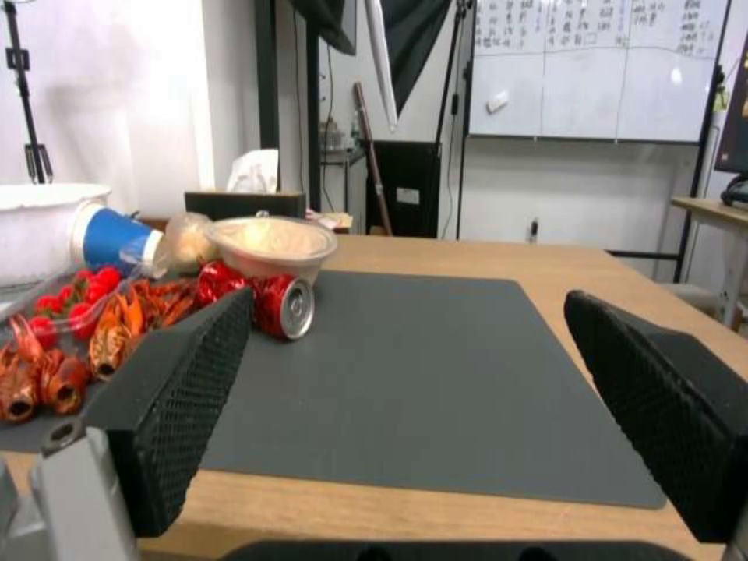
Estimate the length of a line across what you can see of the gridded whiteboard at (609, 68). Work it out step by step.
Real size ≈ 142.0 cm
Edge pixels: (473, 66), (712, 71)
Size in pixels = √((712 − 473)² + (71 − 66)²) = 239 px
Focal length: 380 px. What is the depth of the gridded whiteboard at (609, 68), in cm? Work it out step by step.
Distance = focal length × real size / size in pixels = 380 × 142.0 / 239 = 225.8 cm
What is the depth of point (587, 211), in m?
2.844
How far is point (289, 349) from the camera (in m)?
0.402
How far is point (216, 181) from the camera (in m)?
0.849
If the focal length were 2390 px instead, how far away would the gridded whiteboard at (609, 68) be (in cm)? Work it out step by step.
Distance = focal length × real size / size in pixels = 2390 × 142.0 / 239 = 1420.0 cm
